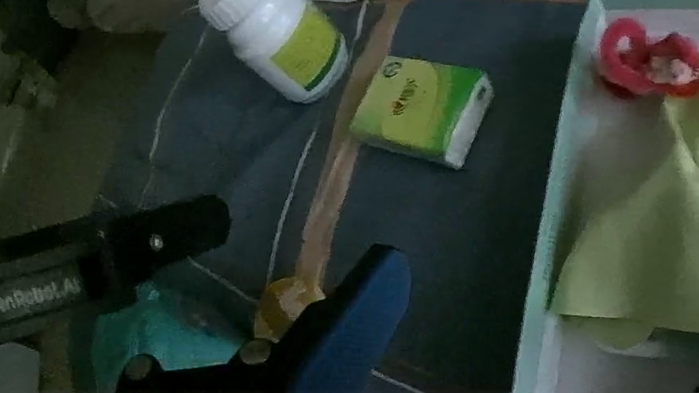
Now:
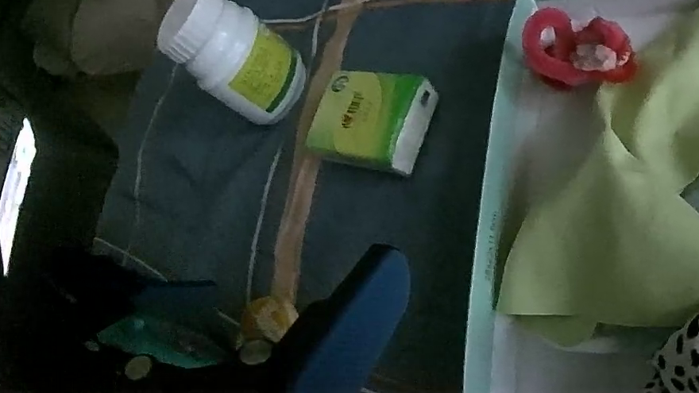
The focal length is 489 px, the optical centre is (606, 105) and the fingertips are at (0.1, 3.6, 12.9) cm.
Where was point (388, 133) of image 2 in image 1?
[443, 124]
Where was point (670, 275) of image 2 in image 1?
out of view
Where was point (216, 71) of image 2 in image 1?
[258, 42]
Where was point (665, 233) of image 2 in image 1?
out of view
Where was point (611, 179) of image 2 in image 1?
[681, 189]
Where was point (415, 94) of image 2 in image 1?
[473, 87]
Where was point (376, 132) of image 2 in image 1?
[429, 121]
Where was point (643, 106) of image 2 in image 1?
out of view
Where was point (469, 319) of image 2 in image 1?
[525, 317]
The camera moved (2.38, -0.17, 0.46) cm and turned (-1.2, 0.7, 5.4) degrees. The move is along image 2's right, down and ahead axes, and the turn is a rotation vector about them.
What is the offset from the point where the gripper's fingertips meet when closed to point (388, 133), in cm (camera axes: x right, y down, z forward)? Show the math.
Match in image 1: (443, 124)
Lens distortion: too large to triangulate
Depth ≈ 20.3 cm
Right of the camera ≈ -9.7 cm
Down from the camera ≈ 1.3 cm
From the fingertips = (right, down, depth) - fingertips = (-9.7, 1.3, 20.3) - (0.1, 3.6, 12.9) = (-9.8, -2.3, 7.4) cm
Would the fingertips close on that exact spot? no
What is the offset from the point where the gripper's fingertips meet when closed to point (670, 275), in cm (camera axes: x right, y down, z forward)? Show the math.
Match in image 1: out of view, so can't triangulate
Depth ≈ 14.1 cm
Right of the camera ≈ 1.9 cm
Down from the camera ≈ 5.1 cm
From the fingertips = (right, down, depth) - fingertips = (1.9, 5.1, 14.1) - (0.1, 3.6, 12.9) = (1.8, 1.5, 1.2) cm
Would the fingertips close on that exact spot? maybe
